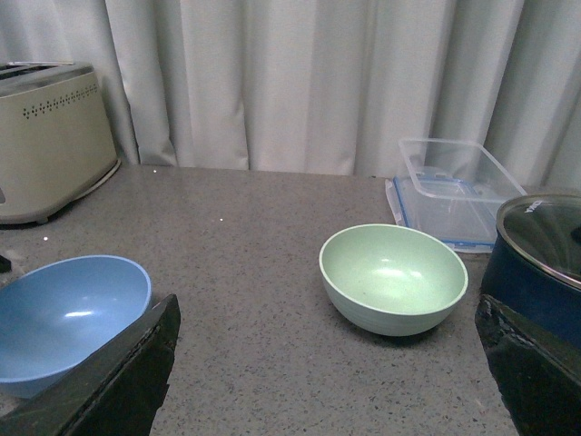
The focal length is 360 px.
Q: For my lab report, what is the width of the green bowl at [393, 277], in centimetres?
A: 12.7
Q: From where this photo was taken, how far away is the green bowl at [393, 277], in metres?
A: 0.396
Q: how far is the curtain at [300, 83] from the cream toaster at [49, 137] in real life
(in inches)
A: 15.0
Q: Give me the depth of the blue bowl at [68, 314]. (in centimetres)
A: 34.9
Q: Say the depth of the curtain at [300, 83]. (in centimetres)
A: 58.5
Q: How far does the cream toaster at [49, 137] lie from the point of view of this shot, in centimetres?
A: 50.7
